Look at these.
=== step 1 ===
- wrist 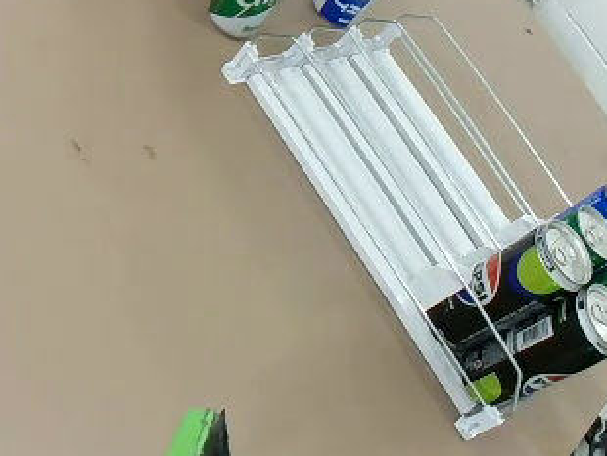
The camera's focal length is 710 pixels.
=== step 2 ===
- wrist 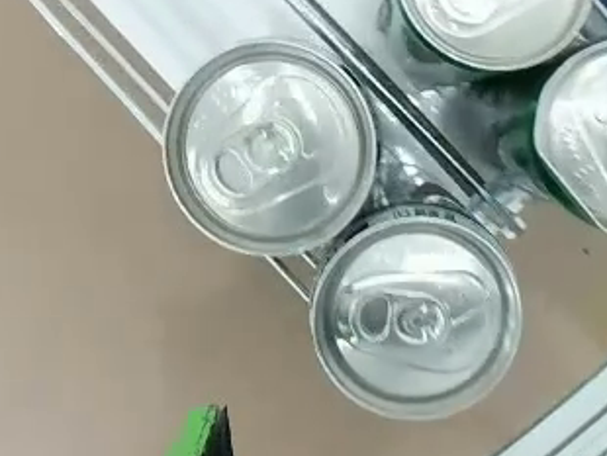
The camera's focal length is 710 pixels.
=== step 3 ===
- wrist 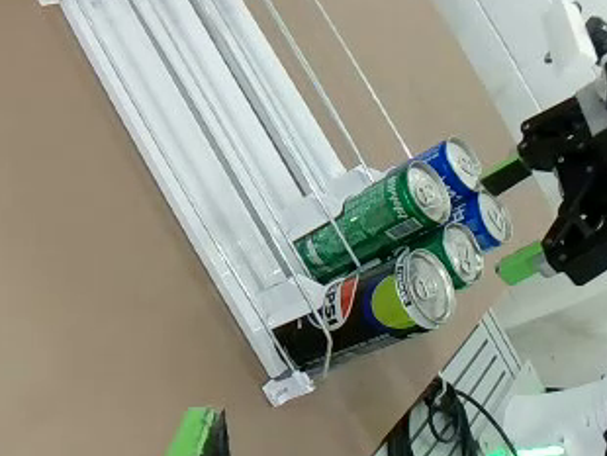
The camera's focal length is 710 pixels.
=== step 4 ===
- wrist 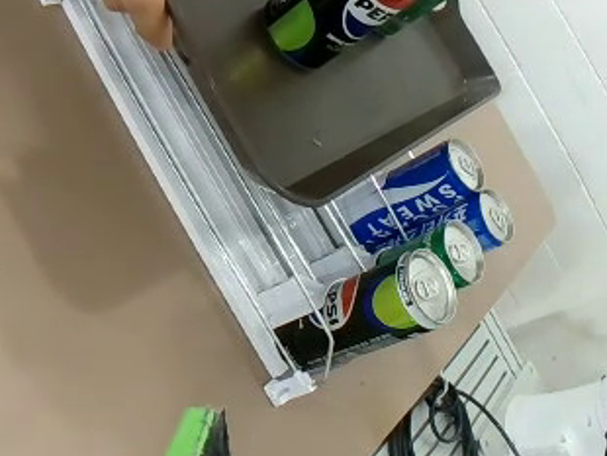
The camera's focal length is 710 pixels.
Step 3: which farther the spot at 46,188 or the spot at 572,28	the spot at 46,188
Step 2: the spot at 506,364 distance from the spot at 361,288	42 mm
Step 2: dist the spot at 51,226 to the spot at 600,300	268 mm
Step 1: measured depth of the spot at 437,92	786 mm
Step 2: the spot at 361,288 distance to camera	177 mm
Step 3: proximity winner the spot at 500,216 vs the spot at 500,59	the spot at 500,216
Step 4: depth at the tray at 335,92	499 mm
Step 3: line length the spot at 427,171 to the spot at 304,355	166 mm
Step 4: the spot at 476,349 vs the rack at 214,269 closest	the rack at 214,269
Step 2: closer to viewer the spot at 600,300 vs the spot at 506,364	the spot at 506,364
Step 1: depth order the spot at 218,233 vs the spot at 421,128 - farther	the spot at 421,128
